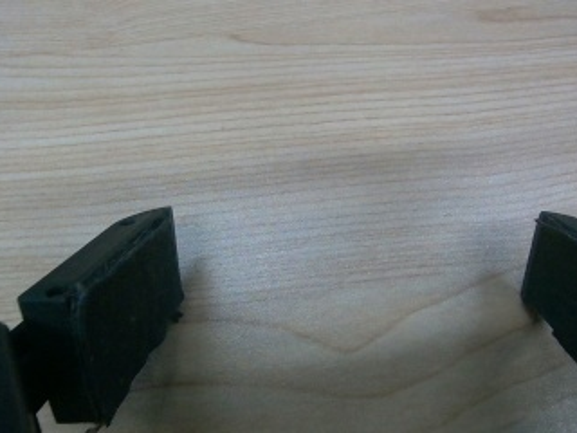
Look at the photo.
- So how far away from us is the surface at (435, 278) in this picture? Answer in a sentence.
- The surface at (435, 278) sits about 12.1 cm away.
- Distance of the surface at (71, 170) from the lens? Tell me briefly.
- Maybe 13.6 cm.
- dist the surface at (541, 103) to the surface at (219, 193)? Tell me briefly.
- Roughly 12.7 cm in a straight line.
